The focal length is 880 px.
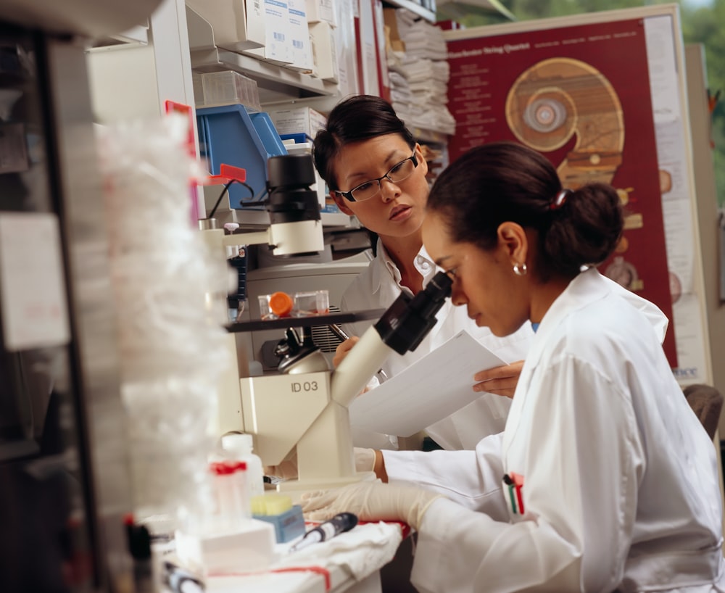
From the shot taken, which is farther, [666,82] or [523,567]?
[666,82]

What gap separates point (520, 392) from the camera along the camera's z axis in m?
1.57

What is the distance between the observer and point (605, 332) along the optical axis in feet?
4.68

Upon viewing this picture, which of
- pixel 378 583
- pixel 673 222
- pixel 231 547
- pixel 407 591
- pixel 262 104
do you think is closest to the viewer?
pixel 231 547

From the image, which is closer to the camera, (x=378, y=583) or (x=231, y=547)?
(x=231, y=547)

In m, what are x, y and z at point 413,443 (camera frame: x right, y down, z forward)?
(0.15, 0.42, 2.51)

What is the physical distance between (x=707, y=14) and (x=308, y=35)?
3.56 meters

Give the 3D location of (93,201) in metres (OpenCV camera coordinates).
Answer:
(-0.26, -0.09, 0.83)

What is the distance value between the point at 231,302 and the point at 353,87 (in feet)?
5.03

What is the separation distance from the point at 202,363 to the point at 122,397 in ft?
0.29

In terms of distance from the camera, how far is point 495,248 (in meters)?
1.57

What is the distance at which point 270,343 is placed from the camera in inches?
86.2

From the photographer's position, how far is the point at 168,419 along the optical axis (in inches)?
34.9

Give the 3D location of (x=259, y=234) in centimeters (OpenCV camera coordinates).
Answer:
(-18, -11, 151)

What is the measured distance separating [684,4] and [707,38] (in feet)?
0.85

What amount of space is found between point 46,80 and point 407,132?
1828 mm

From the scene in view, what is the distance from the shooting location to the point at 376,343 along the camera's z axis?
5.23 ft

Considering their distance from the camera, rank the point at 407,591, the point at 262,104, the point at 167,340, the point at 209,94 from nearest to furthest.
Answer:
the point at 167,340 < the point at 407,591 < the point at 209,94 < the point at 262,104

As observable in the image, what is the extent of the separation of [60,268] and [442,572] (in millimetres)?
953

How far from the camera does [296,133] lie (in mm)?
2859

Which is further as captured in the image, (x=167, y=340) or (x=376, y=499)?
(x=376, y=499)

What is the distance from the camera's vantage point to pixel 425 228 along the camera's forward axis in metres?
1.67

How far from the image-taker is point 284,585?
116 centimetres
